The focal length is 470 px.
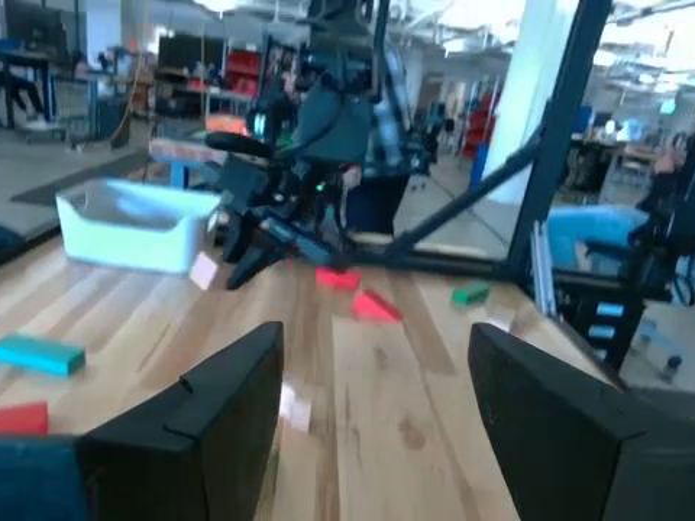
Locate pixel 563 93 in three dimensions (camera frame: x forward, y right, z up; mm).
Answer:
(717, 330, 255)

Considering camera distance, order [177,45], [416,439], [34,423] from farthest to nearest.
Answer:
[177,45], [416,439], [34,423]

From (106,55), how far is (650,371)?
4.823 metres

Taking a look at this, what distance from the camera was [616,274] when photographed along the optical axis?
86.0 cm

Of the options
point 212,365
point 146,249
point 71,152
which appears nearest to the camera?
point 212,365

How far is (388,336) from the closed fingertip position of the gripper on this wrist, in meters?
0.456

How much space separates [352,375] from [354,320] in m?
0.119

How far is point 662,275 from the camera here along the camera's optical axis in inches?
32.34

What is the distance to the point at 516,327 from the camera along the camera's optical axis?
63.7 cm

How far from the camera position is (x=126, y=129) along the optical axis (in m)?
4.464

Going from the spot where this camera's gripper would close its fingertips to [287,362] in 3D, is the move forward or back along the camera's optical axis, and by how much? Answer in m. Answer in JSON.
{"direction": "forward", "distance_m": 0.362}

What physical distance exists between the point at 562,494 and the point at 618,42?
4.962 meters

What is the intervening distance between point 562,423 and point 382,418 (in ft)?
1.180

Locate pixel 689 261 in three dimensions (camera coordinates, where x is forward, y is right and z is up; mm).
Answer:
(804, 588, -1)

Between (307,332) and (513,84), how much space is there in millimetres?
3885

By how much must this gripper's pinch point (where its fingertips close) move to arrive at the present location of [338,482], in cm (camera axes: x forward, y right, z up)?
(22.7, -1.6, -14.1)

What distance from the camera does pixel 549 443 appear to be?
7.5cm

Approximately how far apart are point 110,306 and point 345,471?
1.104 ft

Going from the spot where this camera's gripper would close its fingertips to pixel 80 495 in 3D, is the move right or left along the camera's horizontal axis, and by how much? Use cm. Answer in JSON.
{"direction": "left", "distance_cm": 2.9}

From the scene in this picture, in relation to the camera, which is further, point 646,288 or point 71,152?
point 71,152

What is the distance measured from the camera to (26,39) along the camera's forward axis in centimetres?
418.2

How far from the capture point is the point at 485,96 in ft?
13.704

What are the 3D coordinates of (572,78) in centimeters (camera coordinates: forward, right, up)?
(70.9, 34.0, 27.4)

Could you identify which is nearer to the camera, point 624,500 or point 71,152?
point 624,500

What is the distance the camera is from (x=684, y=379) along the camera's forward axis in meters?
2.110

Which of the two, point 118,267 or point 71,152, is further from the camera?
point 71,152

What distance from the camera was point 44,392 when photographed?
37.5 centimetres
